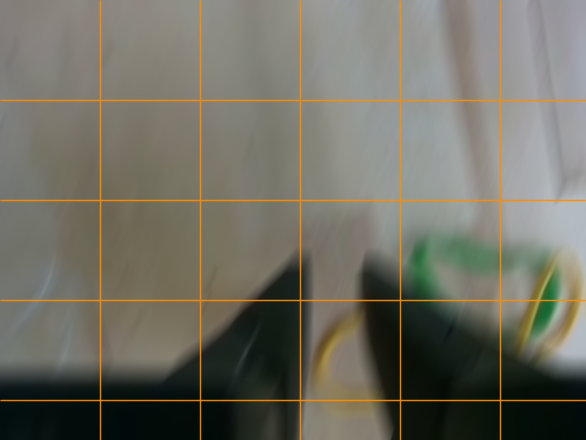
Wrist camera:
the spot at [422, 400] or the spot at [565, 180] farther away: the spot at [565, 180]
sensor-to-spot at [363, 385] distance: 148 mm
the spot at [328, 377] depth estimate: 143 mm
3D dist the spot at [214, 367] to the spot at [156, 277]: 69 mm
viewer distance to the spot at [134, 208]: 118 mm
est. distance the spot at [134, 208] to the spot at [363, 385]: 94 mm
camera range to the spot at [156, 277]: 122 mm
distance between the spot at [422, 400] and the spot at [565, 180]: 146 mm
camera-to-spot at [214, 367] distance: 58 mm
